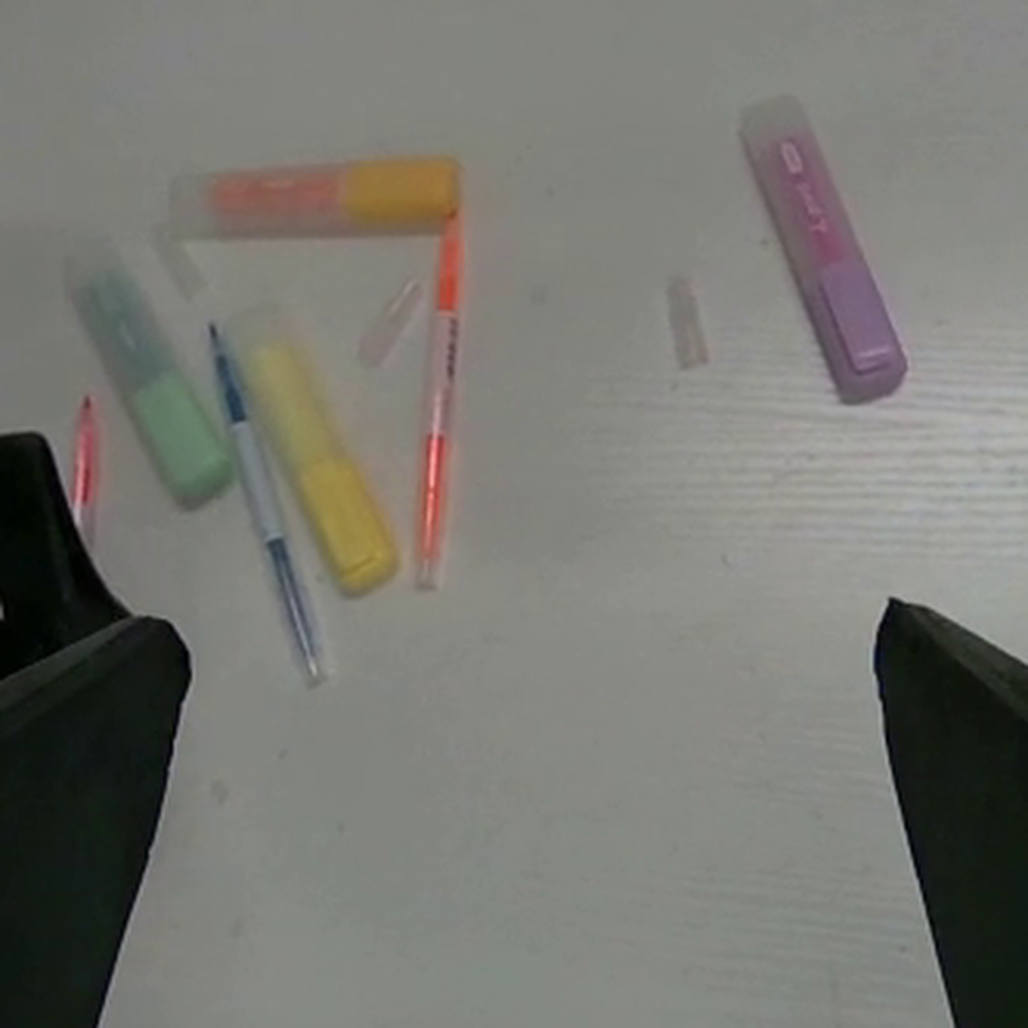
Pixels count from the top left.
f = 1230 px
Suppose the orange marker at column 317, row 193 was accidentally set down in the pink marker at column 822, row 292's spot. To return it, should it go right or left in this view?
left

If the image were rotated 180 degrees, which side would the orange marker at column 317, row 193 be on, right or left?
right

